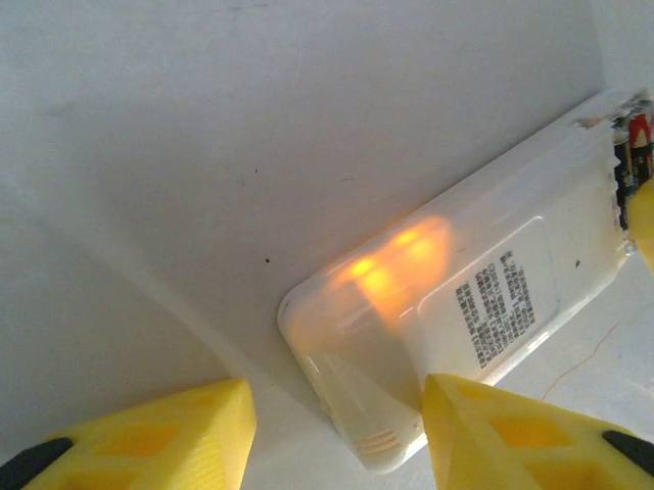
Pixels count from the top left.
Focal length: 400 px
(1) If this photo were cut into a left photo and a right photo, which one, right or left, would the printed label at [496, 310] mostly fit into?
Solution: Right
(2) If this image were split down the middle into two tiles, which tile would lack the printed label at [496, 310], left or right?
Solution: Left
